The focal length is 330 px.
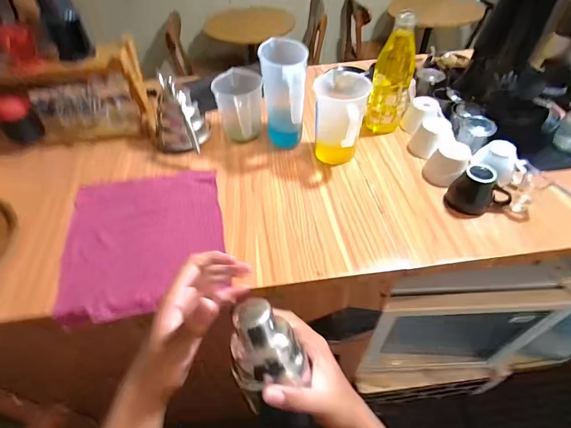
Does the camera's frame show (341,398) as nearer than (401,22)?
Yes

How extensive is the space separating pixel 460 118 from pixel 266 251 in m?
0.564

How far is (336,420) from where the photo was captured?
0.335 meters

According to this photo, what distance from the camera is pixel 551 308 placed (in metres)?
0.840

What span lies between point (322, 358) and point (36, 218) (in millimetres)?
651

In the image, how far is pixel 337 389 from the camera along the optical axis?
0.370 metres

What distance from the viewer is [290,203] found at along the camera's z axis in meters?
0.693

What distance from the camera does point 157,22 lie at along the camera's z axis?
7.999 ft

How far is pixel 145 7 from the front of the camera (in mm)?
2338

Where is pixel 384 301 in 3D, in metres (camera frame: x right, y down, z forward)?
(0.200, 0.177, 0.688)

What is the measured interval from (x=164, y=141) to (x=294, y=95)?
1.130 ft

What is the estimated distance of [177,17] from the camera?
211.8cm

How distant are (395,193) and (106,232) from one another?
0.595 metres

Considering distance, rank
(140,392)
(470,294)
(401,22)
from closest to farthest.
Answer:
(140,392), (401,22), (470,294)

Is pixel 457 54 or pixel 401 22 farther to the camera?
pixel 457 54

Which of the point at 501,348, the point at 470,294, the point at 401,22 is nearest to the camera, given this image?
the point at 401,22

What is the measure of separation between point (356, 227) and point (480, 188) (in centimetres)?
23.8

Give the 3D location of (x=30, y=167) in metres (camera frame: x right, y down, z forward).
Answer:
(-0.622, -0.112, 0.790)

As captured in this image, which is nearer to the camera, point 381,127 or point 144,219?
point 144,219

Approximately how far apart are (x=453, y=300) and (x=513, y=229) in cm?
35.0

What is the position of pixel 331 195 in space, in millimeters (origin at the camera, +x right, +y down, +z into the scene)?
(95, -39, 710)

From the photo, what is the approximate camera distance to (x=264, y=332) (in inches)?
12.99

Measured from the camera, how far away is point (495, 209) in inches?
26.11
